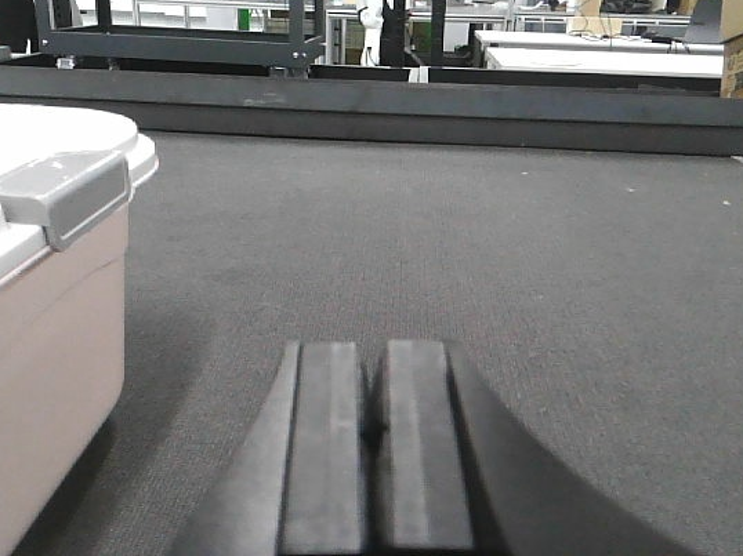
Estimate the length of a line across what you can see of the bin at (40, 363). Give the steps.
Physical span ~ 19.6 cm
Edges: (40, 106), (40, 512)
Span in pixels = 512 - 106 = 406 px
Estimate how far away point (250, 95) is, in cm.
92.1
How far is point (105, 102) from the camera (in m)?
0.95
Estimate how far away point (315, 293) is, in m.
0.51
